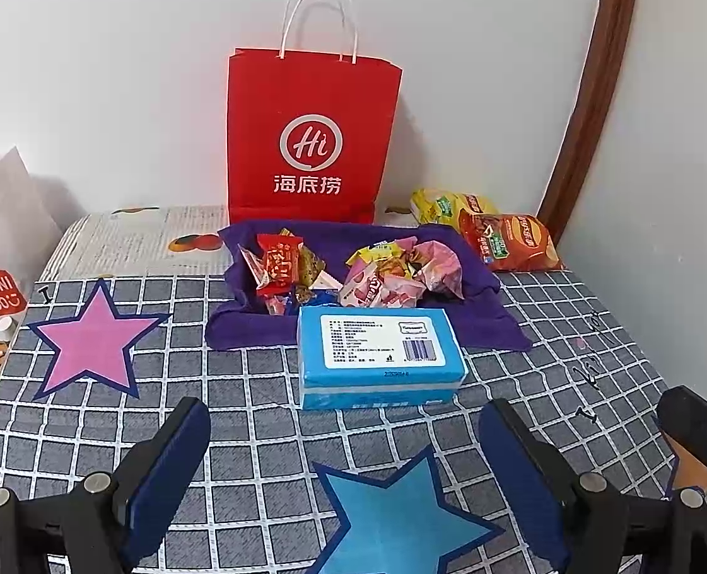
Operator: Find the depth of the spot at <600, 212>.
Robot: I'd estimate 70.7cm.
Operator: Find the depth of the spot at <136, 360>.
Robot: I'd estimate 36.1cm.
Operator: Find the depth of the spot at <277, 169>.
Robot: I'd estimate 51.4cm.
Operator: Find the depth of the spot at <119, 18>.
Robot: I'd estimate 39.3cm.
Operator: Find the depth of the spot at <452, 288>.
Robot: I'd estimate 45.9cm.
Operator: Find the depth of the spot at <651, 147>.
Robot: I'd estimate 55.1cm.
